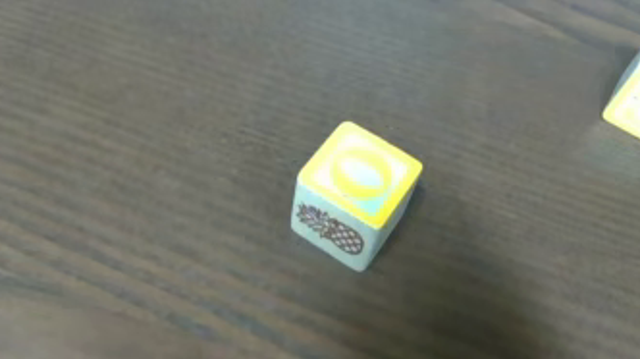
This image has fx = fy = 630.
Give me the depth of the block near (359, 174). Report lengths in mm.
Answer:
~192 mm
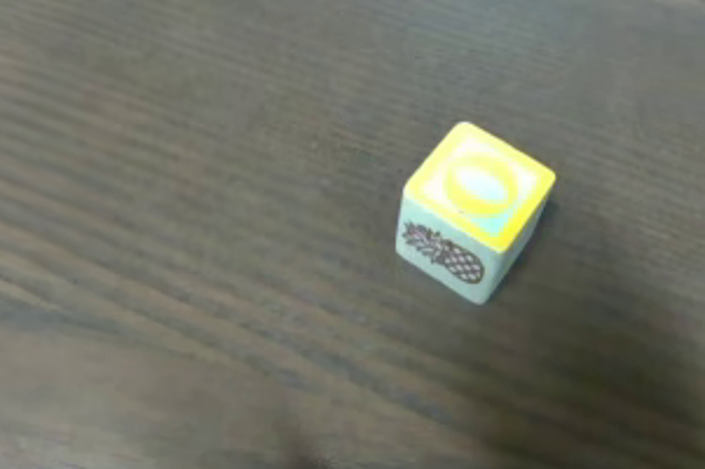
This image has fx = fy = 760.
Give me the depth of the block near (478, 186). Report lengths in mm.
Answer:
~192 mm
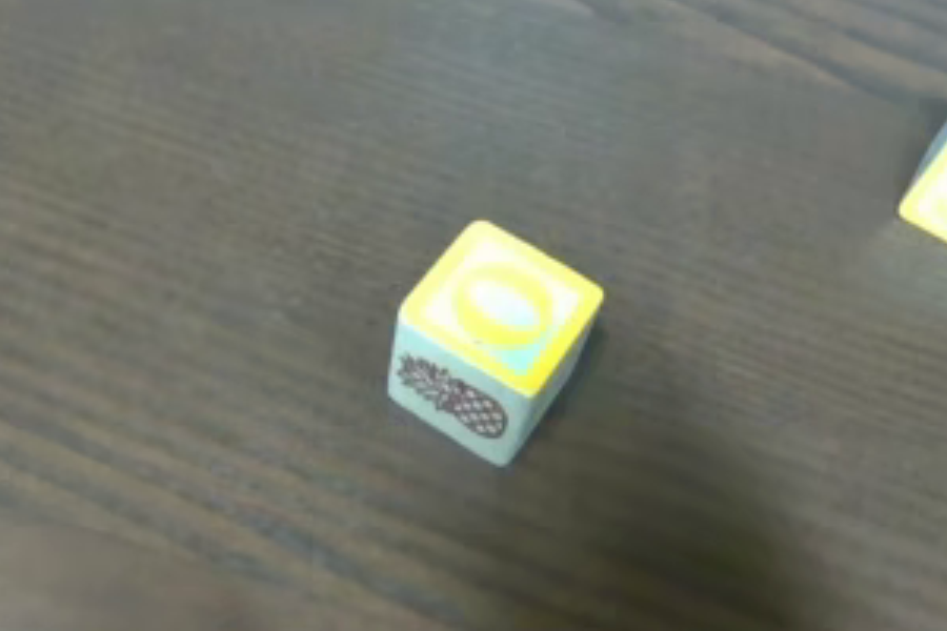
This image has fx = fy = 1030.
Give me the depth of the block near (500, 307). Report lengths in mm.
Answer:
~192 mm
